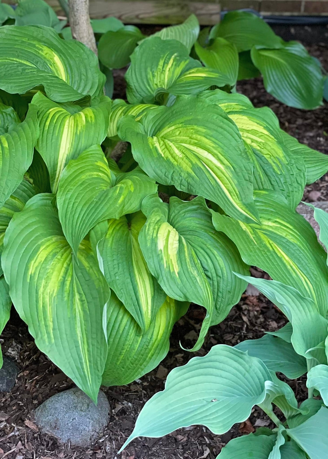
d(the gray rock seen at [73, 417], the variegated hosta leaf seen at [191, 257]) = 33 centimetres
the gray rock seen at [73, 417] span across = 12 centimetres
